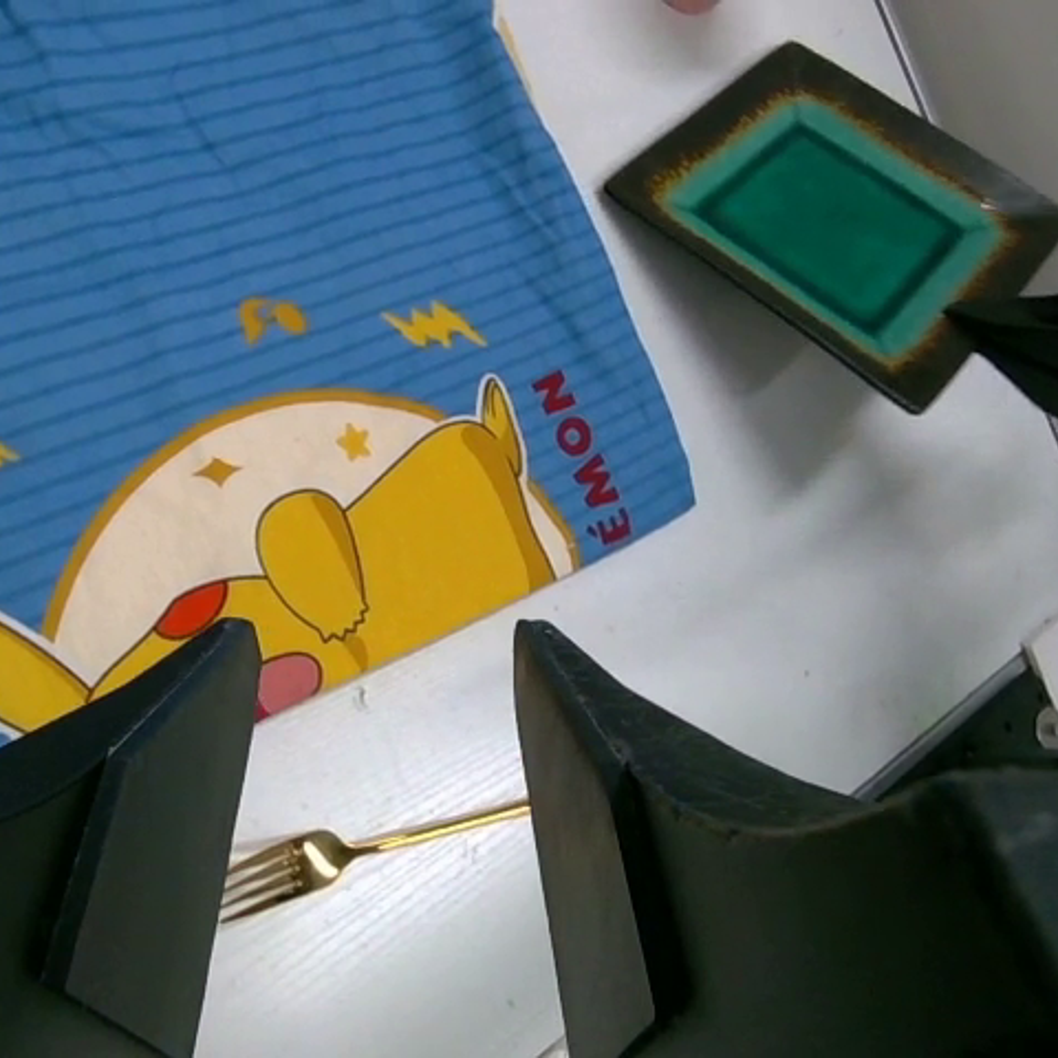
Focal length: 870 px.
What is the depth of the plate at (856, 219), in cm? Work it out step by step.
True span ≈ 18.6 cm
Opposite edges: (701, 107), (966, 296)
Span in the image = √((966 − 701)² + (296 − 107)²) = 325 px
Distance from the camera = focal length × true span / span in the image = 870 × 18.6 / 325 = 49.8 cm
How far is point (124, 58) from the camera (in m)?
0.359
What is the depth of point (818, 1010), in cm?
4.5
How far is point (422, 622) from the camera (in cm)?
38.6
